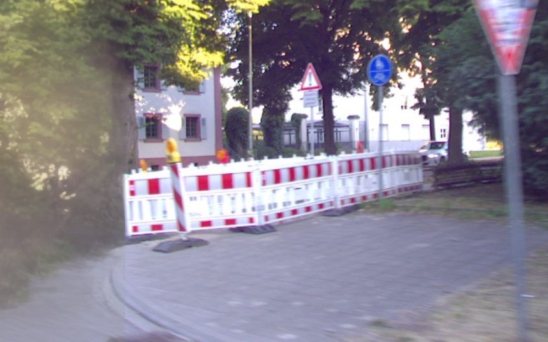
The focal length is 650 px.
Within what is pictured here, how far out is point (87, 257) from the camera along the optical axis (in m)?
9.64

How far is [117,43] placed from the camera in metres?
21.9

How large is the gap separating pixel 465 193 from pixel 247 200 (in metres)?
5.15

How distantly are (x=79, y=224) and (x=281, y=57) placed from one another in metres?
19.3

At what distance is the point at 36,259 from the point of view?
9.59 meters

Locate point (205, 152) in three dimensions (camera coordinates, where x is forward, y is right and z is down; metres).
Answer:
(42.66, -4.41, -1.21)

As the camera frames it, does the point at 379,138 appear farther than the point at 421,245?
Yes

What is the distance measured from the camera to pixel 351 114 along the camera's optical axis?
5736 centimetres

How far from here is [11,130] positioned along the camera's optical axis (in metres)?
33.4

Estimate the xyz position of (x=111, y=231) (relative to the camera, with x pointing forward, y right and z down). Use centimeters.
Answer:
(1253, -306, 111)

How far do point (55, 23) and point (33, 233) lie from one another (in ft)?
40.3

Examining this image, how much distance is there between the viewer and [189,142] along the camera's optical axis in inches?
1641

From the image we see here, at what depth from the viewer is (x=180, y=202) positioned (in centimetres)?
975

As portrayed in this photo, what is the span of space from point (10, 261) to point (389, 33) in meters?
27.3

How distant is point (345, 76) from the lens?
3268cm

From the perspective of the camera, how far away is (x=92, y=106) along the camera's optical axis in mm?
36626

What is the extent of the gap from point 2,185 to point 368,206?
19131 mm

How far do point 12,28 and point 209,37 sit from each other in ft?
30.0

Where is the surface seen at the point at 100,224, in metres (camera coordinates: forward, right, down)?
(13.82, -3.61, 1.07)

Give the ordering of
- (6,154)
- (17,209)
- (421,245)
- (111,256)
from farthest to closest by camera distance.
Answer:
1. (6,154)
2. (17,209)
3. (111,256)
4. (421,245)

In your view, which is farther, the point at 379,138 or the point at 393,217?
the point at 379,138

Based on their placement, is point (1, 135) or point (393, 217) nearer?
point (393, 217)

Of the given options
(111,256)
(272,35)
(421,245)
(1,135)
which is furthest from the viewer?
(1,135)
